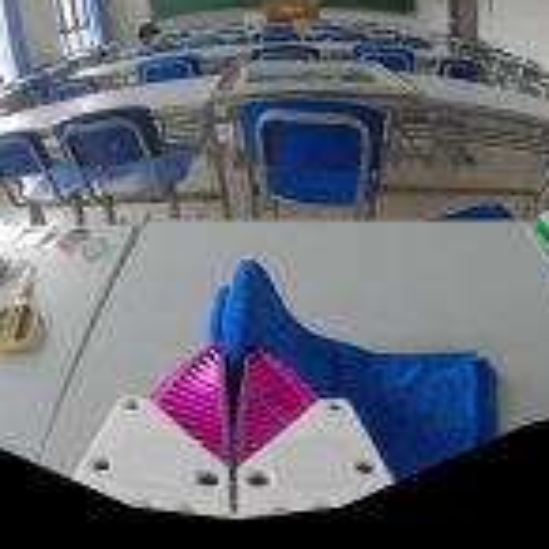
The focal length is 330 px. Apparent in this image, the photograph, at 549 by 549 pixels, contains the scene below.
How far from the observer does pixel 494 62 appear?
278.9 cm

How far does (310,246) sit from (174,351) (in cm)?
20.6

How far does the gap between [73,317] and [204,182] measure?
1766 millimetres

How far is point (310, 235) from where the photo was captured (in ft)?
1.390

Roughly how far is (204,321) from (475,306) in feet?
0.996

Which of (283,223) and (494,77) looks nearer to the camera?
(283,223)

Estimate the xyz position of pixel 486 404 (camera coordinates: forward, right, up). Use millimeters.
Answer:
(234, 198, -129)

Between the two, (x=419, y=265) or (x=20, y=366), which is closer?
(x=20, y=366)

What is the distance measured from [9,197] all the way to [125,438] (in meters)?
1.524

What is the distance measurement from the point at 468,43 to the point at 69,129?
521.0cm

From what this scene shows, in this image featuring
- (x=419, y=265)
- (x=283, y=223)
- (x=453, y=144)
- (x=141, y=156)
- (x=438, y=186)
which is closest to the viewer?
(x=419, y=265)

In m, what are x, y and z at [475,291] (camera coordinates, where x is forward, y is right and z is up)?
(0.342, 0.243, -0.030)

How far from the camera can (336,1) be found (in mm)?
4859

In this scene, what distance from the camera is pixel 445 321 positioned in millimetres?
319

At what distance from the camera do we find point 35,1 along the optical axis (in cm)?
265.4

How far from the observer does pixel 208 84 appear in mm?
1035

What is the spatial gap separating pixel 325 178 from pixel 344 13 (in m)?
6.575

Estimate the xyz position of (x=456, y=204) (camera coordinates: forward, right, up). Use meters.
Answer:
(1.743, 1.119, 0.370)

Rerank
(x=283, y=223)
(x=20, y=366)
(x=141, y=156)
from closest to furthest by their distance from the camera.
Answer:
(x=20, y=366) → (x=283, y=223) → (x=141, y=156)

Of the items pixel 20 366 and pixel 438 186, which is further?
pixel 438 186

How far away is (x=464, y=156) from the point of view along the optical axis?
7.243 feet

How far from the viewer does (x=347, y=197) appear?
982 millimetres

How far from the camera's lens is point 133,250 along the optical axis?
1.351 ft
